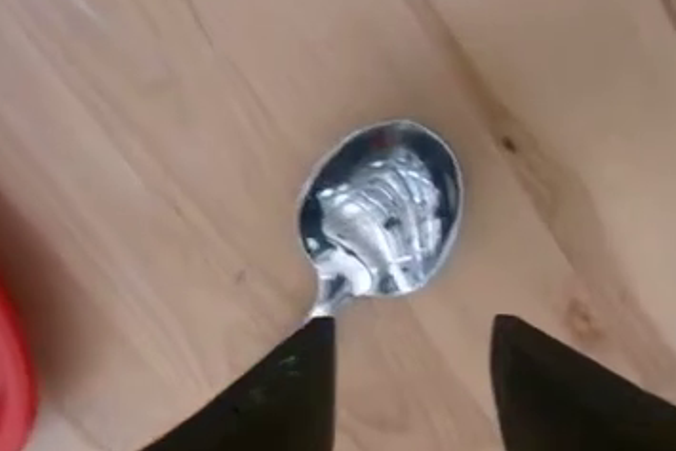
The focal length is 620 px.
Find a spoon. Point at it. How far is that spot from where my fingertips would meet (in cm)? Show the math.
Where the fingertips would meet: pixel (428, 343), depth ≈ 11.0 cm
Spoon: pixel (379, 214), depth ≈ 16.9 cm
Forward = object depth - fingertip depth = 16.9 - 11.0 = 5.9 cm
Right of the fingertips ≈ -0.8 cm
Down from the fingertips ≈ -2.5 cm
Total distance = √(forward² + right² + down²) = √(5.9² + (-0.8)² + (-2.5)²) = 6.5 cm
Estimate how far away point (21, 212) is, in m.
0.208
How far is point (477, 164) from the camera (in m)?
0.167
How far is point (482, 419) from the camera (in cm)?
20.2
